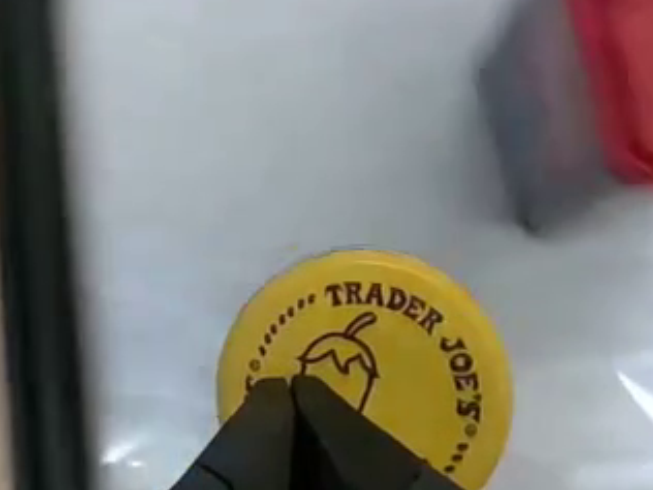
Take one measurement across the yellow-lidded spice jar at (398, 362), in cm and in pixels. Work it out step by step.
True size ≈ 4.7 cm
Edge pixels: (237, 317), (511, 394)
Size in the image = sqrt((511 - 237)^2 + (394 - 317)^2) = 285 px
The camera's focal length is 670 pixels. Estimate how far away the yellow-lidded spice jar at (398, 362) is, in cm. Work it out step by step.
Depth = focal length * true size / size in the image = 670 * 4.7 / 285 = 11.0 cm
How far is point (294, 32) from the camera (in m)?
0.210
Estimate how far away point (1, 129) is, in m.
0.216
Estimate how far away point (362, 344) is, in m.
0.112
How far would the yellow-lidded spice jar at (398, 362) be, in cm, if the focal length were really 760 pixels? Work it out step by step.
Depth = focal length * true size / size in the image = 760 * 4.7 / 285 = 12.5 cm
